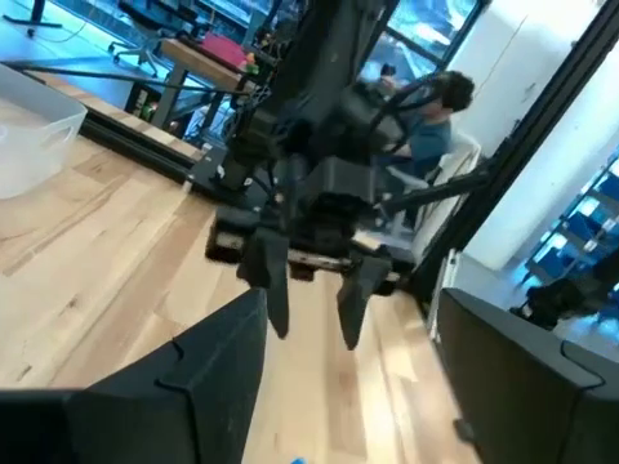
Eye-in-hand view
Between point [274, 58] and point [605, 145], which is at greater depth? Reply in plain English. Point [605, 145], by depth.
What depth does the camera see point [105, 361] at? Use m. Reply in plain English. 0.31 m, roughly.
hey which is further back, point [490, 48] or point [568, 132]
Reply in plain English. Point [490, 48], by depth.
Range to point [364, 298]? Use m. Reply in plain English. Approximately 0.35 m.
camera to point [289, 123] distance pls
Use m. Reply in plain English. 0.44 m.
